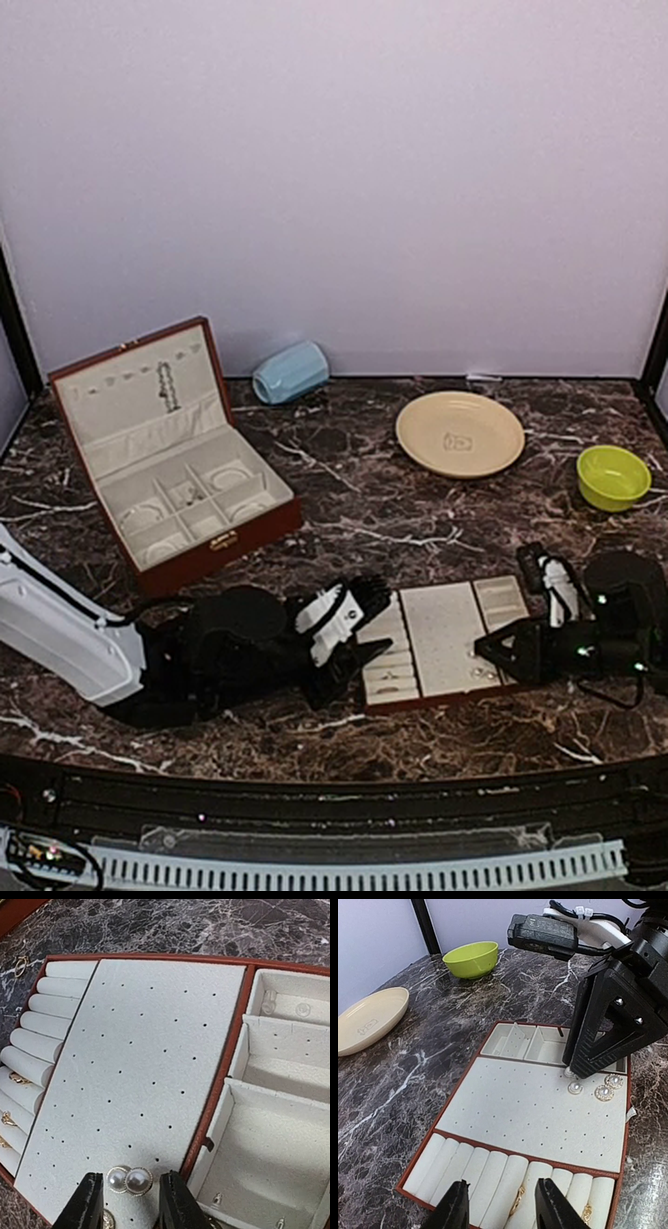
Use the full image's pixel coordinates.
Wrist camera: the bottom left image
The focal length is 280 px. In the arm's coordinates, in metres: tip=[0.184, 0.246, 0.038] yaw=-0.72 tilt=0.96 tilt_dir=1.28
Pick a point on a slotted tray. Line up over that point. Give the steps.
Slotted tray: at (147, 1051)
Spot straight below the gripper: (136, 1183)
Offset right in the picture ~ 0.002 m
Offset up in the picture ~ 0.056 m
Picture right, in the arm's axes = (cos(yaw), sin(yaw)) = (cos(-0.72), sin(-0.72)) = (0.752, -0.659)
Picture up, in the arm's axes = (-sin(yaw), cos(yaw)) = (0.659, 0.752)
Move = offset right * picture right + offset up * picture up = 0.002 * (0.752, -0.659) + 0.056 * (0.659, 0.752) = (0.038, 0.041) m
Target = tip + move = (0.184, 0.246) + (0.038, 0.041) = (0.222, 0.287) m
Length of the move = sqrt(0.038**2 + 0.041**2) = 0.056 m
Lined up before moving (within 0.02 m)? 0.056 >= 0.02, so no
